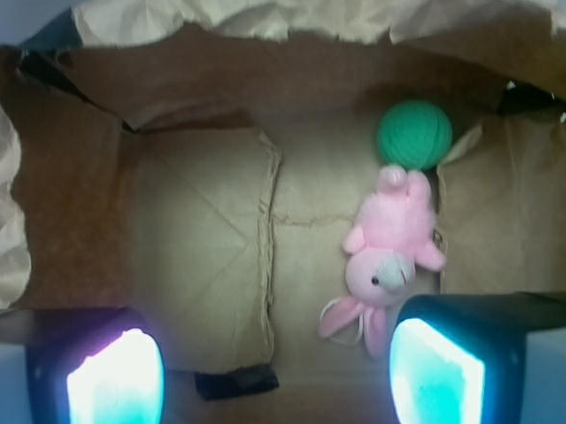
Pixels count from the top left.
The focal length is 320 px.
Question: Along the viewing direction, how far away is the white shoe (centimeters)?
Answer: I can't spot any white shoe.

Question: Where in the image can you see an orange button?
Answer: No orange button in view, so I can't say.

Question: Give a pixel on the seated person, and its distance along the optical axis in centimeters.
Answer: I'd need a view that shows the seated person, and this one doesn't.

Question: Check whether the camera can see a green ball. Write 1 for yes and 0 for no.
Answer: 1

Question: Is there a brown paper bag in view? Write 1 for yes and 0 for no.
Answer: 1

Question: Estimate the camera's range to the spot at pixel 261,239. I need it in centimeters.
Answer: ~19.5 cm

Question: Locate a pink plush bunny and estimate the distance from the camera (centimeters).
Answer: 389,253, 16.7 cm

